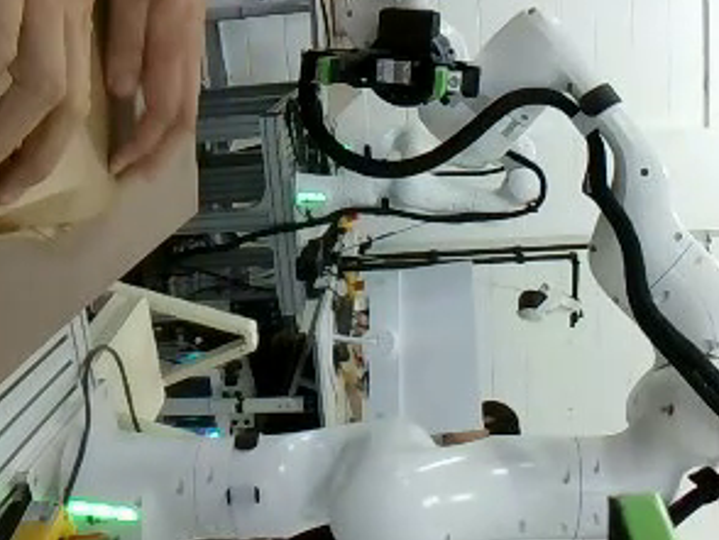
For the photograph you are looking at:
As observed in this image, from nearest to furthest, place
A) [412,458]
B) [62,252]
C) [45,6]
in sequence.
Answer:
[45,6] < [62,252] < [412,458]

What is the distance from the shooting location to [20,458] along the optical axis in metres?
0.798

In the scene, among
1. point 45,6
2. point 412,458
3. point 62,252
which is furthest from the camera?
point 412,458

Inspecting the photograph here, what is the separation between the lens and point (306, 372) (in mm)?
2893

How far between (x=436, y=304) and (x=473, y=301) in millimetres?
122

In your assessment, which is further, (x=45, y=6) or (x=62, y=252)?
(x=62, y=252)

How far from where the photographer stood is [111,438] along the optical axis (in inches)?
35.88

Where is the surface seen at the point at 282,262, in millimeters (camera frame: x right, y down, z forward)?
(-225, -22, 2575)

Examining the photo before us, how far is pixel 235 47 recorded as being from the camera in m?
4.115

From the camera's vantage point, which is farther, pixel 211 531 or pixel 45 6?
pixel 211 531

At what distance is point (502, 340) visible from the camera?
3.511 m

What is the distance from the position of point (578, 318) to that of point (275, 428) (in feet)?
3.836

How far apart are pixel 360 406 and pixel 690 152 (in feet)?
7.599

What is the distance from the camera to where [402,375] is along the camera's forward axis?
9.217ft

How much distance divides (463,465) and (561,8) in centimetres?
360.2

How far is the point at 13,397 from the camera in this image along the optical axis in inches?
31.31

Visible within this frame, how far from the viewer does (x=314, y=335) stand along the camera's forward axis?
2.731m

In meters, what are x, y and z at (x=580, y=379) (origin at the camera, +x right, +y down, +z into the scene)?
(0.920, 0.455, 3.581)

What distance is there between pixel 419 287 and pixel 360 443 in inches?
82.66

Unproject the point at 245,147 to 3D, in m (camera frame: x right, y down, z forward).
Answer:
(-0.378, -0.407, 2.909)

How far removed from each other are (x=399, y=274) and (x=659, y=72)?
77.10 inches

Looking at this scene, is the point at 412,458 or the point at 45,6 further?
the point at 412,458

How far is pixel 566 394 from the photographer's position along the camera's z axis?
11.814 feet
